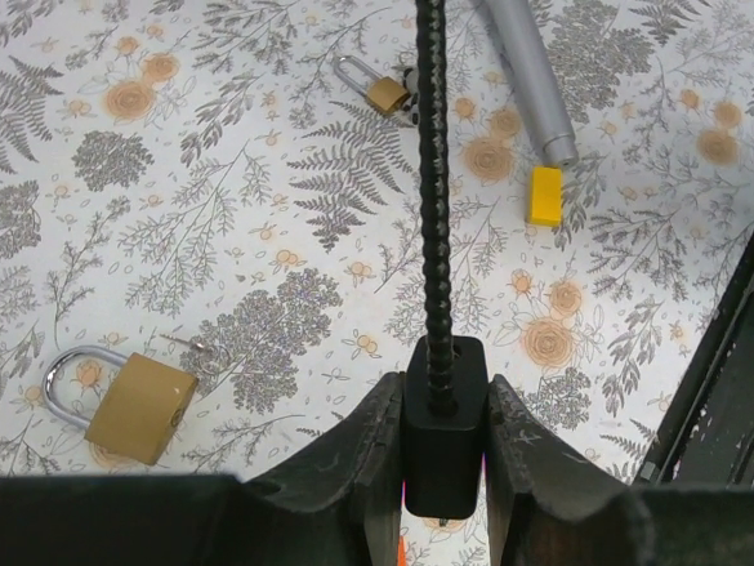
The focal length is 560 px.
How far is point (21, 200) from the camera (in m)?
0.437
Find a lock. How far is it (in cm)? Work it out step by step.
Location: (147, 399)
Opposite edges: (95, 443), (130, 356)
Apparent size = √((130 - 95)² + (443 - 356)²) = 94 px
True size ≈ 6.3 cm
Distance = focal length · true size / apparent size = 560 · 6.3 / 94 = 37.5 cm
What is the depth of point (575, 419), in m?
0.429
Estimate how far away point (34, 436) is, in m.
0.388
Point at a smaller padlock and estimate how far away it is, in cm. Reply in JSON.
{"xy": [387, 96], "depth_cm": 48.6}
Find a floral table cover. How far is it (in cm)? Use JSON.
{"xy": [159, 181], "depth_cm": 45.4}
